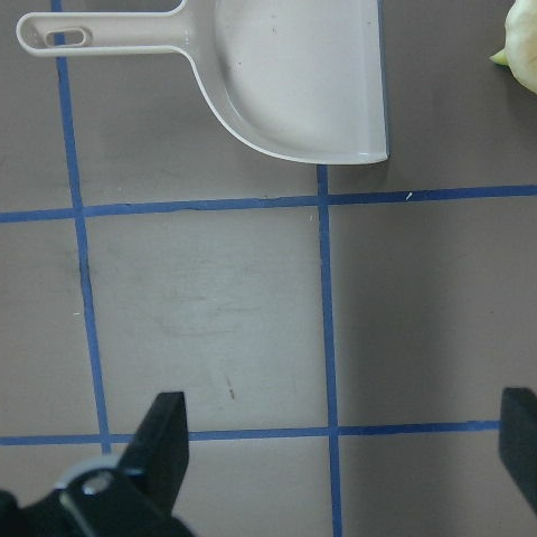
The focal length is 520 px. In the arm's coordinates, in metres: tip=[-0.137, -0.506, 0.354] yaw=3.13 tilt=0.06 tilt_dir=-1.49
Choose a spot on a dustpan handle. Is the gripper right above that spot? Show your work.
Dustpan handle: at (46, 34)
Spot straight below the gripper: (328, 254)
Offset right in the image: about -0.218 m
Offset up in the image: about 0.186 m
Image right, in the arm's axes = (cos(yaw), sin(yaw)) = (cos(3.13), sin(3.13)) = (-1.000, 0.012)
Image up, in the arm's axes = (-sin(yaw), cos(yaw)) = (-0.012, -1.000)
Move = offset right * image right + offset up * image up = -0.218 * (-1.000, 0.012) + 0.186 * (-0.012, -1.000) = (0.216, -0.189) m
Target = tip + move = (-0.137, -0.506) + (0.216, -0.189) = (0.079, -0.695) m
Distance to move = sqrt(0.216^2 + (-0.189)^2) = 0.287 m
Lined up (within 0.02 m)? 0.287 >= 0.02, so no
